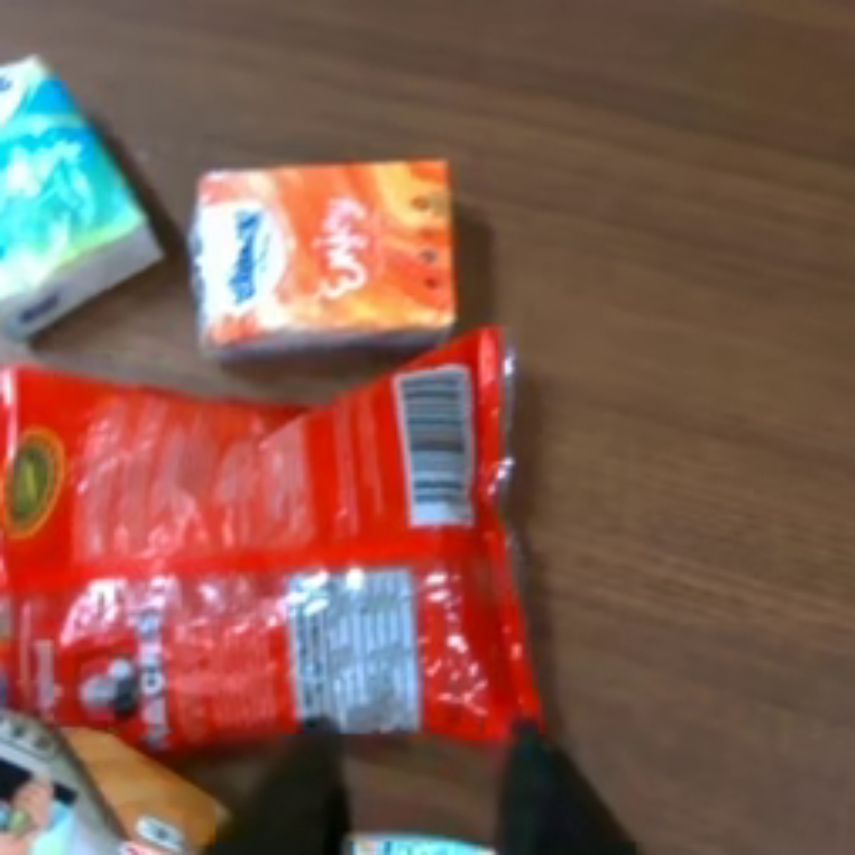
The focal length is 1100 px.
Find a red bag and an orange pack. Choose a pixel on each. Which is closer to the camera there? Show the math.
Red bag: at (233, 557), depth ≈ 27.7 cm
Orange pack: at (324, 254), depth ≈ 30.8 cm
Comparison: 27.7 < 30.8
Closer: red bag
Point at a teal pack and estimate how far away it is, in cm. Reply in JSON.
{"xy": [21, 190], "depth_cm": 31.7}
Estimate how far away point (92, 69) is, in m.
0.368
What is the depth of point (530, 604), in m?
0.302
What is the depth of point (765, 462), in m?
0.316
